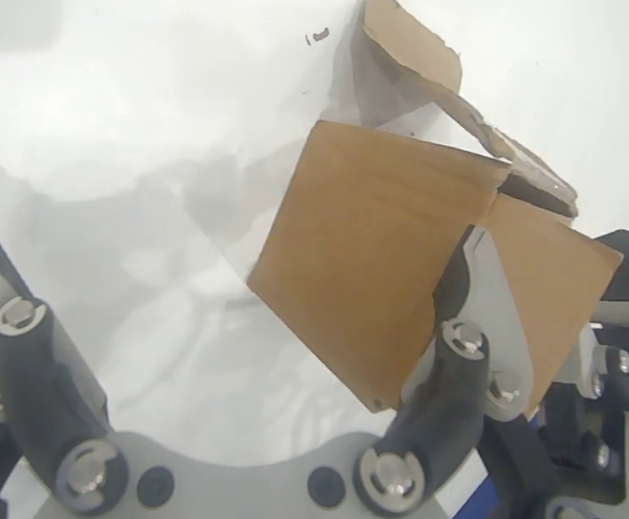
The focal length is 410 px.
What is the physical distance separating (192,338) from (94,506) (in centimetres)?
12.7

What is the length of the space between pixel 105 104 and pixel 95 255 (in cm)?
5.5

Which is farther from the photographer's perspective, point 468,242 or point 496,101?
point 496,101

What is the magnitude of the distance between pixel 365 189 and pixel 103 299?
4.23 inches

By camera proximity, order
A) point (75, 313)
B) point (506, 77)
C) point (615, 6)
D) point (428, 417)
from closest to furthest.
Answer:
point (428, 417)
point (75, 313)
point (506, 77)
point (615, 6)

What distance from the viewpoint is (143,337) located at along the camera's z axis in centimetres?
16.4

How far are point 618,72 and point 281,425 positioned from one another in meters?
0.36

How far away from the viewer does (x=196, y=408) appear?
0.653 ft

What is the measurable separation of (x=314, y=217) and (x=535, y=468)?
106 mm

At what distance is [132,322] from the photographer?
158 mm

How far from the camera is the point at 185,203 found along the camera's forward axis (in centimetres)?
15.1

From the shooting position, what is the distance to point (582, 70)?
0.952 feet

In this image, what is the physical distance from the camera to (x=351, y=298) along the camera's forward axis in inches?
6.03

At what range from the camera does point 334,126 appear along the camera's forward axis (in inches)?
6.47

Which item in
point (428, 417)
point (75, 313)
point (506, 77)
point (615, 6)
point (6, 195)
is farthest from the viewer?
point (615, 6)

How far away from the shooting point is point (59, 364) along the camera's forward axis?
0.07 m

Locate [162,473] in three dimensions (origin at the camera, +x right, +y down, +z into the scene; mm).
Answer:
(-23, 33, 62)

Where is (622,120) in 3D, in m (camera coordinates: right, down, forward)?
(0.265, -0.119, 0.364)

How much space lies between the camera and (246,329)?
0.648ft

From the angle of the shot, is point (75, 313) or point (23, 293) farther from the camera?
point (75, 313)

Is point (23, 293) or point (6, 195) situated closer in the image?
point (23, 293)

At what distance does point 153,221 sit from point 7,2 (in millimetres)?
83

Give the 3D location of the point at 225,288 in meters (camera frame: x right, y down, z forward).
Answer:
(-0.040, 0.013, 0.180)
